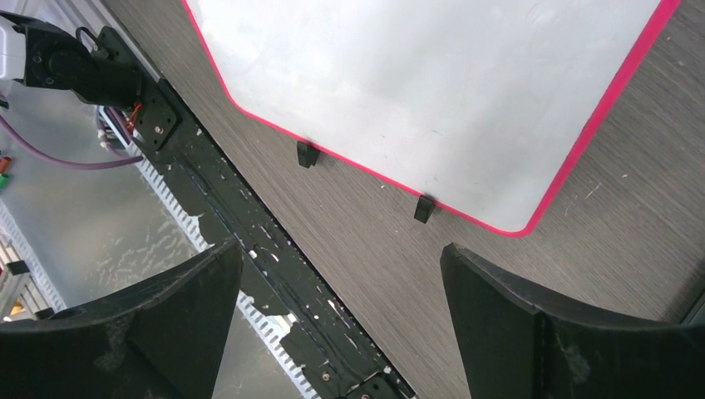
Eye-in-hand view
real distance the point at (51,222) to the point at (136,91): 341mm
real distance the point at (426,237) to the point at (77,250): 607mm
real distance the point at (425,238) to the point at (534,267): 103mm
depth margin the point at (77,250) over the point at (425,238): 249mm
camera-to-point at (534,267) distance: 331mm
